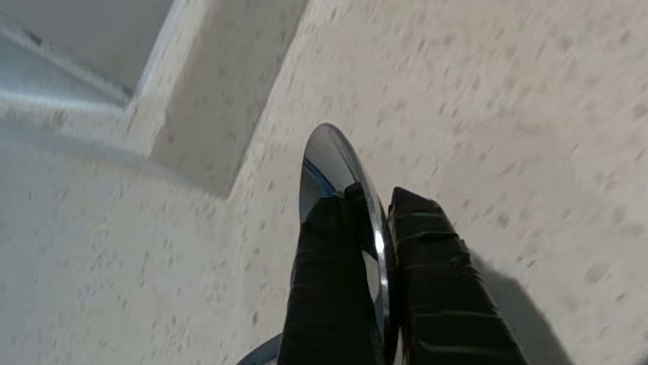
Q1. I want to know how far the speckled counter at pixel (x=585, y=52) is from the camera.
A1. 7.5 inches

Q2. What is the distance between the spot at pixel (x=268, y=201) and the speckled counter at pixel (x=585, y=52), measured point to point?
A2. 4.7 inches

Q3. I'd like the distance from the camera to the spot at pixel (x=454, y=67).
A3. 8.5 inches

Q4. What's the depth to the spot at pixel (x=565, y=151)?
A4. 7.2 inches

Q5. Distance of the spot at pixel (x=28, y=3) from the lens?
A5. 8.3 inches

Q6. Judging from the image, how far is the spot at pixel (x=565, y=151) from the spot at pixel (x=186, y=279)?
A6. 5.9 inches

Q7. Between the spot at pixel (x=28, y=3) and the spot at pixel (x=407, y=21), what's the distance?
A7. 5.0 inches

Q8. Which would the camera see as farther away: the spot at pixel (x=566, y=214) or the spot at pixel (x=268, y=201)?
A8. the spot at pixel (x=268, y=201)

